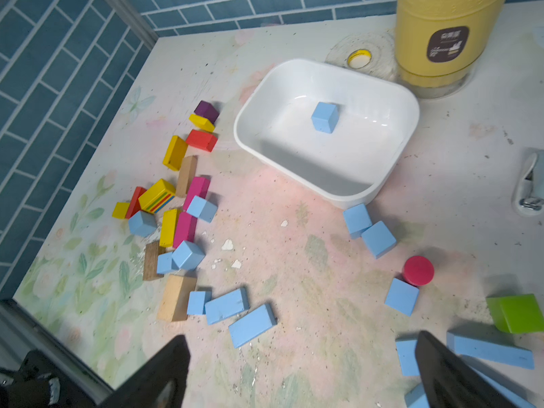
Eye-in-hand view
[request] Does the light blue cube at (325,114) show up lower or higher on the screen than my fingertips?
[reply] The light blue cube at (325,114) is higher in the picture.
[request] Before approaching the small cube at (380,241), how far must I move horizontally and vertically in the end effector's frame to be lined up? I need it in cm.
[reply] To center the small cube at (380,241) on the tool axis, the gripper moves 9.8 centimeters to the right and 6.4 centimeters down.
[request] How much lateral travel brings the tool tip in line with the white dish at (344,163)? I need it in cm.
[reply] 7.0 centimeters to the right, more or less.
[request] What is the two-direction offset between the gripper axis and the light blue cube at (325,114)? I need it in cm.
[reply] It's 4.2 centimeters to the right and 5.5 centimeters up.
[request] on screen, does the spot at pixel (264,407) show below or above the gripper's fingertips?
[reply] In the photo, the spot at pixel (264,407) is below the gripper's fingertips.
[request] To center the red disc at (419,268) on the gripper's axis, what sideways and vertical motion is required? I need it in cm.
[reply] Aligning the claw with the red disc at (419,268) in gripper coordinates takes 13.2 centimeters to the right and 7.6 centimeters down.
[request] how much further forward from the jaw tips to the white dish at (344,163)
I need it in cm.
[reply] Estimated 28.3 centimeters.
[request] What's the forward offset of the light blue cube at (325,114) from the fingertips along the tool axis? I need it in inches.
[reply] Something like 12.5 inches.
